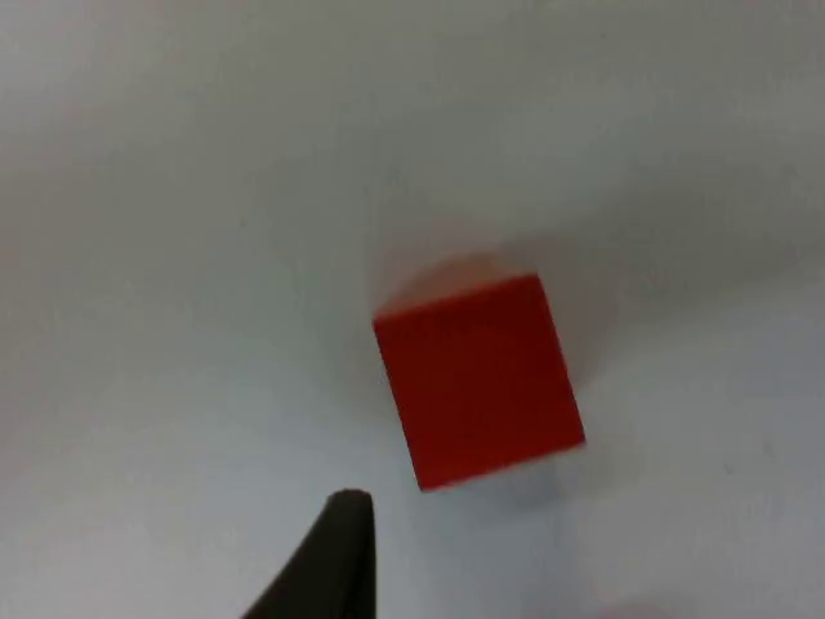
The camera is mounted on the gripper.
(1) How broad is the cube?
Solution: around 4.5cm
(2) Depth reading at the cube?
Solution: around 20.4cm
